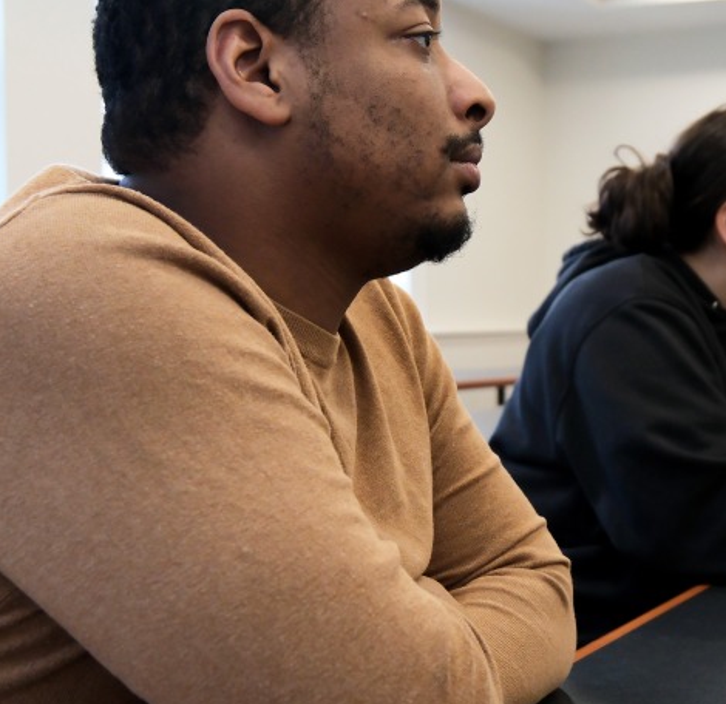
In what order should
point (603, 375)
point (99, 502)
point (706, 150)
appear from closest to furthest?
point (99, 502) < point (603, 375) < point (706, 150)

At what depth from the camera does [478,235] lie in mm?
7445

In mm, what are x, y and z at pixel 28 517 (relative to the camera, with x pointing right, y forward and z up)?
(-176, 694, -88)

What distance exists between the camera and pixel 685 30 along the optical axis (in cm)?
788

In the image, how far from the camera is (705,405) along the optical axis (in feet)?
5.81

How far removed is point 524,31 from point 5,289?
762 centimetres

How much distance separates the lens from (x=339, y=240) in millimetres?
1014

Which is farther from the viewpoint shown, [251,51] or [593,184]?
[593,184]

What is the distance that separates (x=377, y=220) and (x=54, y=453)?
1.28ft

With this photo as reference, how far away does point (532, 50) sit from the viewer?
8.21 m

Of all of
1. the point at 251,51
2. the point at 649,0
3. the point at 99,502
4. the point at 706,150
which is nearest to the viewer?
the point at 99,502

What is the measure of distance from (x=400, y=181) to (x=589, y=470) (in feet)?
3.03

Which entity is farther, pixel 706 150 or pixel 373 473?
pixel 706 150

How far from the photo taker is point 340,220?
1.00 m

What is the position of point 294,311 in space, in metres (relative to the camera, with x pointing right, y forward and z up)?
(-0.05, 1.04, 0.03)

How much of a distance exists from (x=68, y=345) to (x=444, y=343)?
6615 millimetres

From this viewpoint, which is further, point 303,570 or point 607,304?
point 607,304

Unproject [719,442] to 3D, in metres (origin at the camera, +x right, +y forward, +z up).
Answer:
(0.48, 1.74, -0.12)

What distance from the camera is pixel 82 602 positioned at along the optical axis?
0.68 m

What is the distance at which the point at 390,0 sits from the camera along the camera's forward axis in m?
0.99

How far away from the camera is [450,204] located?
1017mm

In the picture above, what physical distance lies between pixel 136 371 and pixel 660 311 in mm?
1265

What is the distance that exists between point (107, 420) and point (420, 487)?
0.48 m
